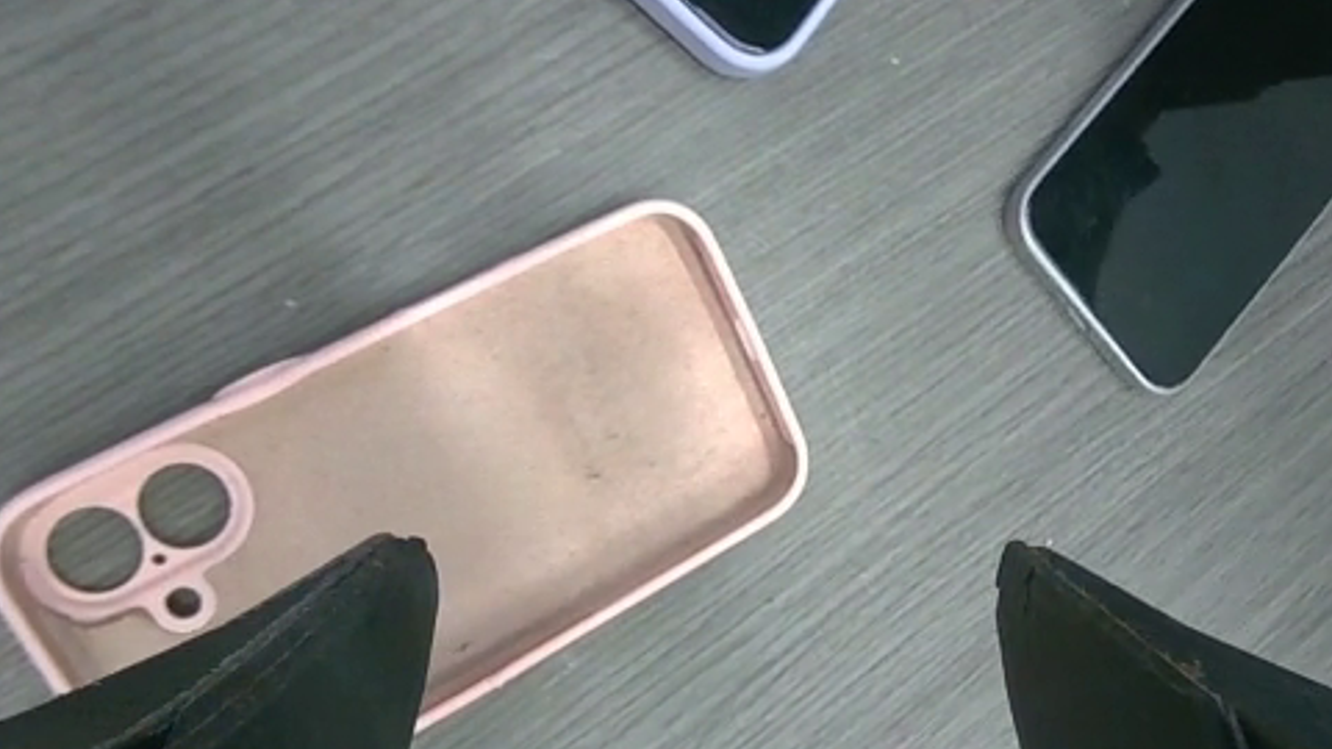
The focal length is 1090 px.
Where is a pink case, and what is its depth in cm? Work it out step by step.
Location: (487, 431)
Edges: (60, 690), (762, 339)
Size in pixels = √((762 − 60)² + (690 − 339)²) = 785 px
Real size ≈ 15.1 cm
Depth = focal length × real size / size in pixels = 1090 × 15.1 / 785 = 21.0 cm
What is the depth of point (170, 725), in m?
0.08
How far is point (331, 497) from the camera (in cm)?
21.5
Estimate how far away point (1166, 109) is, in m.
0.28
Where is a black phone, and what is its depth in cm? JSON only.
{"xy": [1236, 123], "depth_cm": 28.6}
